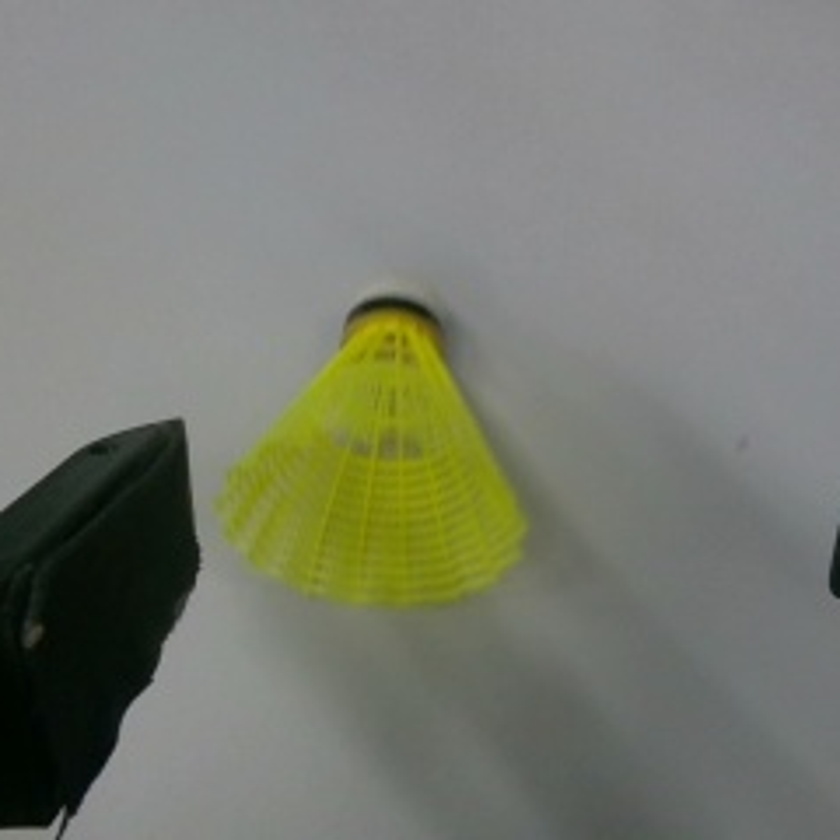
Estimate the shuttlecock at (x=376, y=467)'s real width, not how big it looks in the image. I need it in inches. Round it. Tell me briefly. The span of the shuttlecock at (x=376, y=467) from edge to edge is 3 in.
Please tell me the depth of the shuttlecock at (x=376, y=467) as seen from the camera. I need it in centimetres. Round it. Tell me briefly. The shuttlecock at (x=376, y=467) appears at a camera distance of 19 cm.
